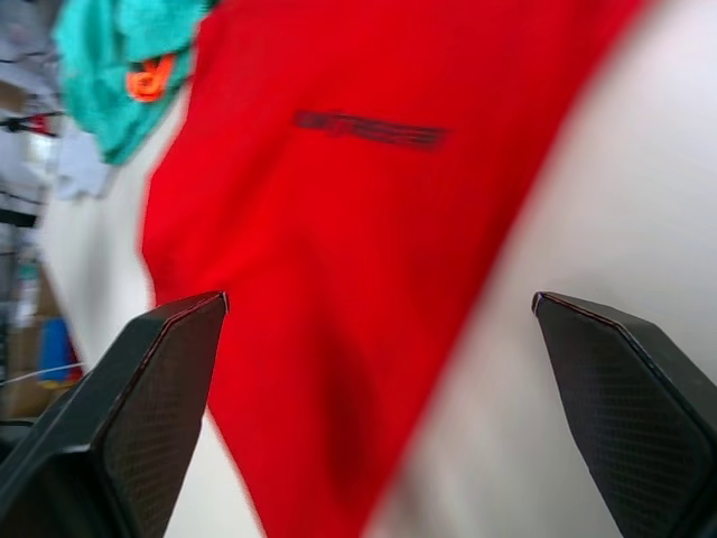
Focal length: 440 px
Prompt: Pick the farther one: the spot at (644, 246) or the spot at (113, 185).
Response: The spot at (113, 185)

Prompt: Can you tell how much farther the camera is from the spot at (310, 117) than from the spot at (383, 494)?
Response: 5.1 centimetres

Prompt: I need the actual distance from the spot at (113, 185) to the spot at (587, 182), not the on-screen one.
Response: 40.0 centimetres

Prompt: How distant is the spot at (193, 364) from the spot at (567, 363)?
Response: 7.2 centimetres

